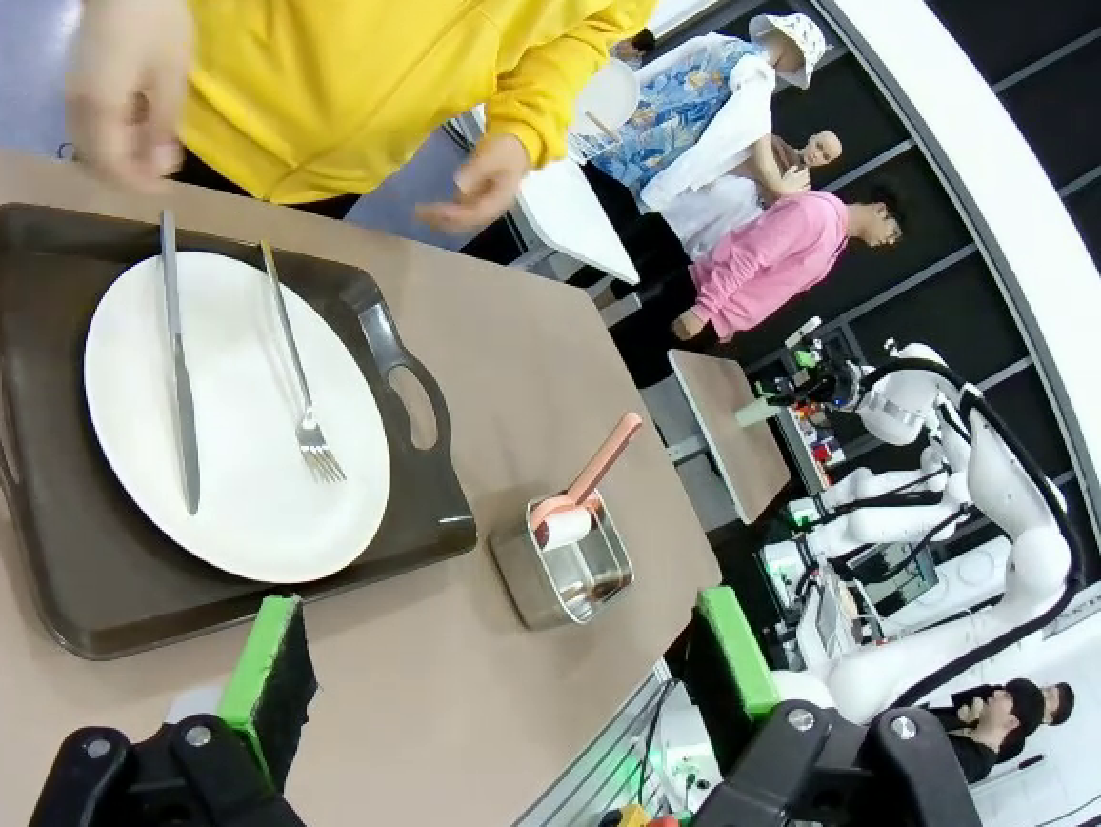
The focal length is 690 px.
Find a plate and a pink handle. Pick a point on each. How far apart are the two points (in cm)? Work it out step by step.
Plate: at (269, 523), depth: about 44.3 cm
Pink handle: at (629, 425), depth: about 67.5 cm
Offset in the image plane: about 29.2 cm
Depth offset = 67.5 - 44.3 = 23.2 cm
Straight-line distance = sqrt(offset in the image plane^2 + depth offset^2) = sqrt(29.2^2 + 23.2^2) = 37.3 cm
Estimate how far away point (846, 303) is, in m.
3.627
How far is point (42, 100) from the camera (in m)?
1.413
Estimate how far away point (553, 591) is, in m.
0.604
